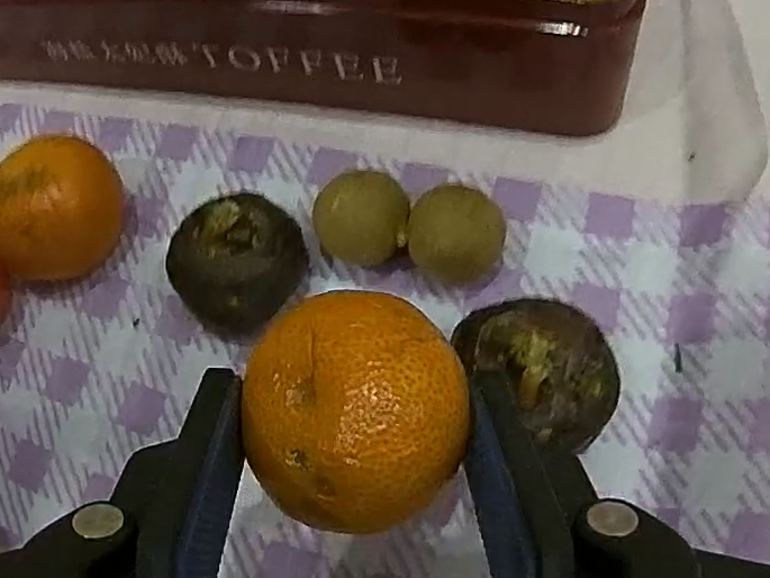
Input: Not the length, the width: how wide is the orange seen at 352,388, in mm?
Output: 36 millimeters
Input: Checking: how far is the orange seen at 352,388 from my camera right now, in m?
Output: 0.10 meters
